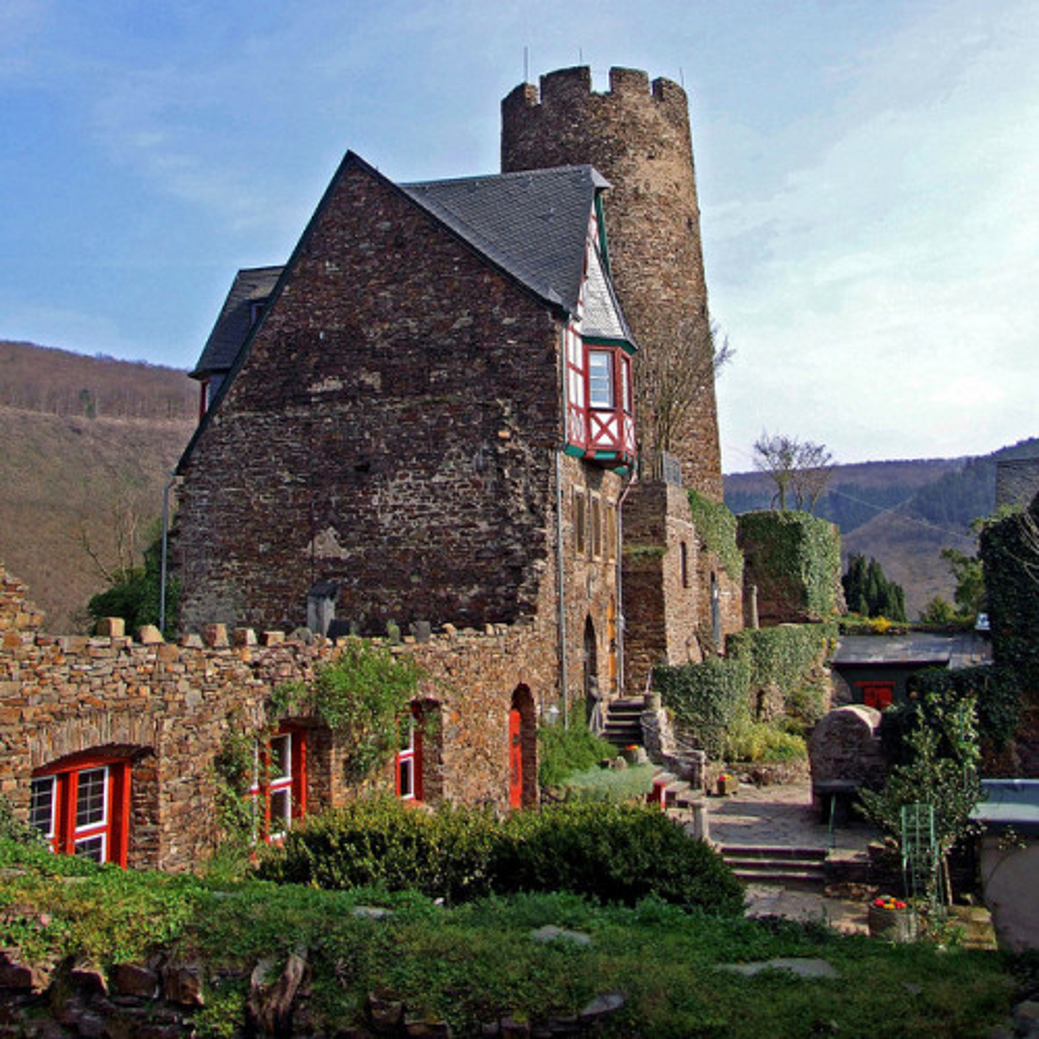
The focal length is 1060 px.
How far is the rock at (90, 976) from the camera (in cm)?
748.0
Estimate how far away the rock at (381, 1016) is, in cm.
680.9
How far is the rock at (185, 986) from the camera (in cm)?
731.2
